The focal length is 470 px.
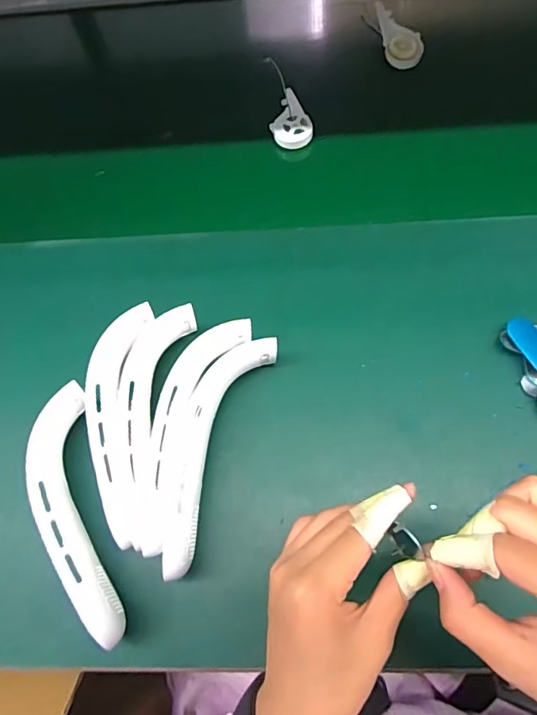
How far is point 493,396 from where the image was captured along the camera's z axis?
0.40 metres

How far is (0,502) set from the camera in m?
0.42

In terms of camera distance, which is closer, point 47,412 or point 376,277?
point 47,412

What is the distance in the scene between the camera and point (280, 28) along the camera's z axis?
3.382 feet

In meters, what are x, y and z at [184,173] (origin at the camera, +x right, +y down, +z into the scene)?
(-0.102, -0.224, 0.568)

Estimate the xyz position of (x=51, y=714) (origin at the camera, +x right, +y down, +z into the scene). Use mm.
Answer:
(-158, 262, 356)

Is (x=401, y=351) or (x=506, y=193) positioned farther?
(x=506, y=193)

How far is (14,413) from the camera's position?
449mm

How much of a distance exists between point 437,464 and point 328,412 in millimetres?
100

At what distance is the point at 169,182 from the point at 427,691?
0.59 metres

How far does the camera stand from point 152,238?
1.593 ft

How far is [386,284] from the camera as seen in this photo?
431 millimetres

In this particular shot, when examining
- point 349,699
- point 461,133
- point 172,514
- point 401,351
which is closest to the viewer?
point 349,699

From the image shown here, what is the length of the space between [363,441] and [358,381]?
53mm

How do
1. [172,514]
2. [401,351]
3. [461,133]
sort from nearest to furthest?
[172,514], [401,351], [461,133]

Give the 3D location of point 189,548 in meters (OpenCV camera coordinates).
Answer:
(-0.059, 0.144, 0.359)

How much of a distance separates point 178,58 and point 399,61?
0.71 metres

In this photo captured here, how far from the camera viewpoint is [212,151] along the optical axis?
557mm

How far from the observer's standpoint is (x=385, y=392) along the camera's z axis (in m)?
0.41

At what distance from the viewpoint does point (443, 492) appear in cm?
38.0

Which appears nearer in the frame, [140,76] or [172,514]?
[172,514]

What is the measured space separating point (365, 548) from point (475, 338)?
0.818 feet

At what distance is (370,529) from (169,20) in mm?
1168
